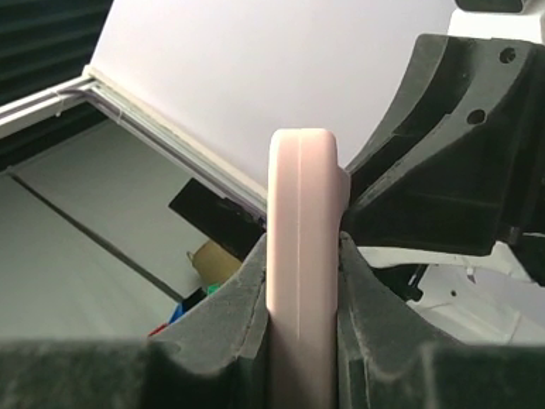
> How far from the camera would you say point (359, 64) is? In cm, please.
about 81.2cm
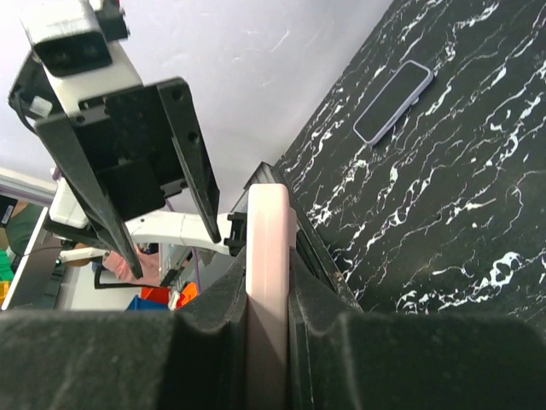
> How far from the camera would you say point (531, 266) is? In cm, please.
about 34.8cm
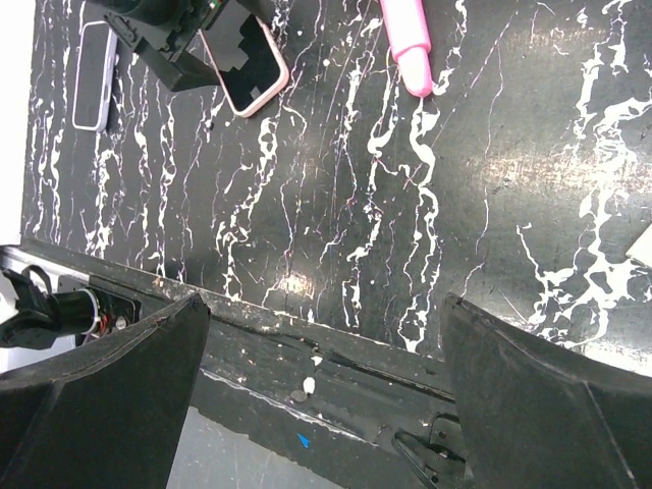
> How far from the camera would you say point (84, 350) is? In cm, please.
about 9.1cm
